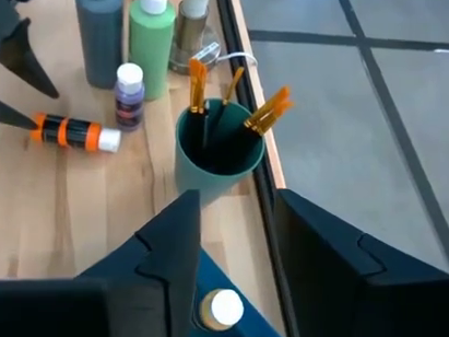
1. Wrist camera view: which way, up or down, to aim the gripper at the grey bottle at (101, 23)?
up
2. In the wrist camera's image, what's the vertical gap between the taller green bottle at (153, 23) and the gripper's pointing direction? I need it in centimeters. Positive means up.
+4.6
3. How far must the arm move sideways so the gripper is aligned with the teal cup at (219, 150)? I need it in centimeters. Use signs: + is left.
+0.2
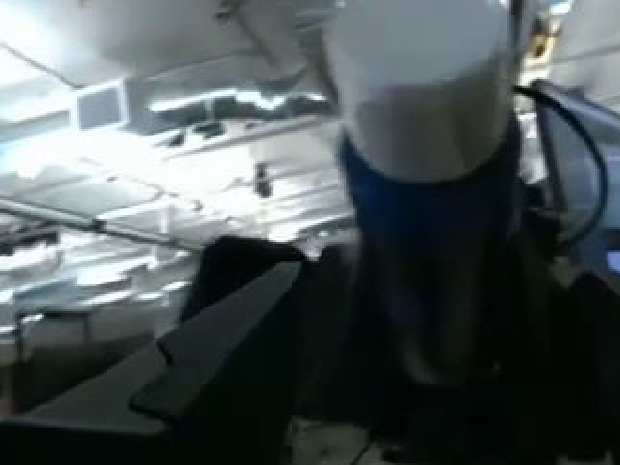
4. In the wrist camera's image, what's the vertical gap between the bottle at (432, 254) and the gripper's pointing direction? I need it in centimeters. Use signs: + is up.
+0.4
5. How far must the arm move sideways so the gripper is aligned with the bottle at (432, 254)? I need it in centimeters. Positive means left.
+0.2
